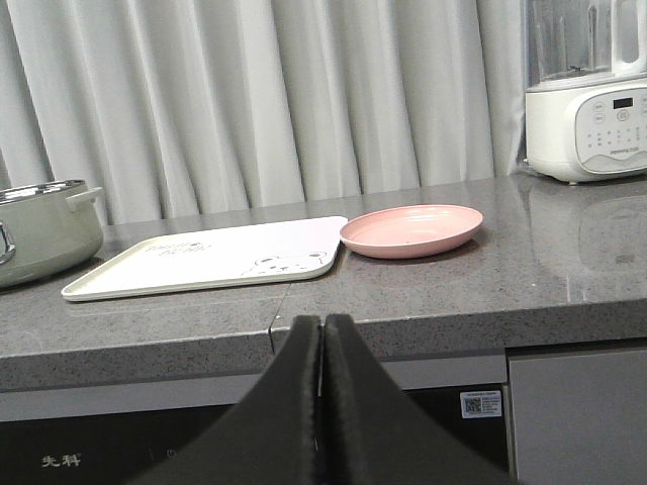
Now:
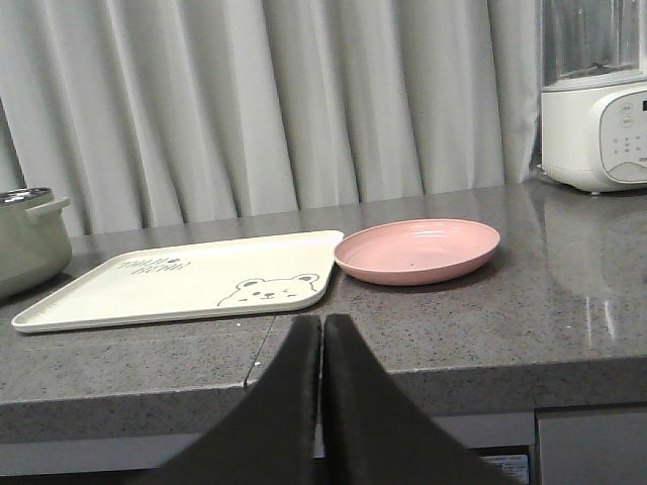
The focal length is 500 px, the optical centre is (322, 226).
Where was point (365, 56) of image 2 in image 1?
[366, 60]
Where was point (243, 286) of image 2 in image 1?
[260, 262]
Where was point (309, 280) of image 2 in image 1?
[318, 256]
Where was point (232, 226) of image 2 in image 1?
[245, 216]
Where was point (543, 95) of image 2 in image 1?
[527, 95]
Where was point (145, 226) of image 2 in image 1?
[163, 217]
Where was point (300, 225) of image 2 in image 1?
[307, 214]
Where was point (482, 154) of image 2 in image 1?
[473, 149]
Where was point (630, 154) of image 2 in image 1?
[602, 147]
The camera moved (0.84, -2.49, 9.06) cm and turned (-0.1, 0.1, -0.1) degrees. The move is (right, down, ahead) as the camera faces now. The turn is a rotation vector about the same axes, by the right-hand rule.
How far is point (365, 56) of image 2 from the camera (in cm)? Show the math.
Same point in image 1: (366, 60)
Lens distortion: small
Without the rotation = (366, 60) rotated by (0.1, -0.1, 0.1) degrees = (365, 59)
Shift in y = 59 − 56 = 3 px, too small to triangulate
Estimated depth ≈ 94.5 cm
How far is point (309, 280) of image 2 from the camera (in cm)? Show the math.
Same point in image 1: (318, 256)
Lens distortion: small
Without the rotation = (318, 256) rotated by (0.1, -0.1, 0.1) degrees = (317, 255)
Shift in y = 255 − 280 = -25 px
Pixels from centre = 255 − 226 = 29 px
Depth = (focal length × move down − pixels from centre × move ahead) ÷ shift = (500 × (-2.49) − 29 × 9.06) ÷ (-25) = (-1245 − 262.74) ÷ (-25) = -1507.74 ÷ (-25) = 60.3 cm
